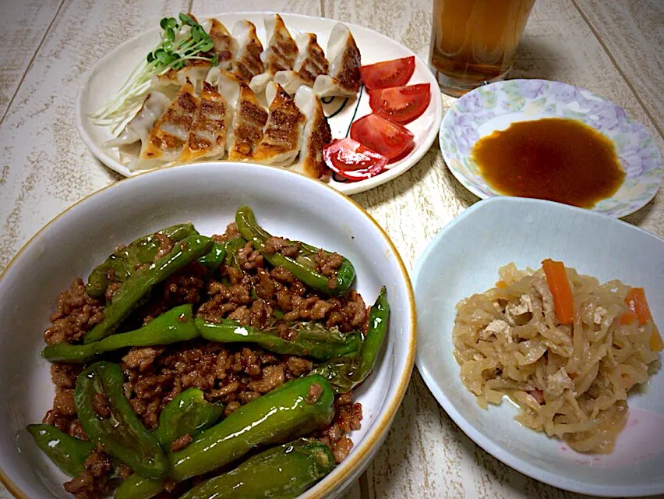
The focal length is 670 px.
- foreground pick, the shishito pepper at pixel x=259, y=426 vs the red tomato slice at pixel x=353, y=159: the shishito pepper
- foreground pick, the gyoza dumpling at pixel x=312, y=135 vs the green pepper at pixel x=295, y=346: the green pepper
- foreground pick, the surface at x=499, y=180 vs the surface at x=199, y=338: the surface at x=199, y=338
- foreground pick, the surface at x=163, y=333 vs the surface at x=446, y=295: the surface at x=163, y=333
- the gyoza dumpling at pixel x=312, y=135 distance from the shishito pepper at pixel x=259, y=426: 218 mm
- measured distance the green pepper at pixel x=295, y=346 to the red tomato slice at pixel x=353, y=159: 163 mm
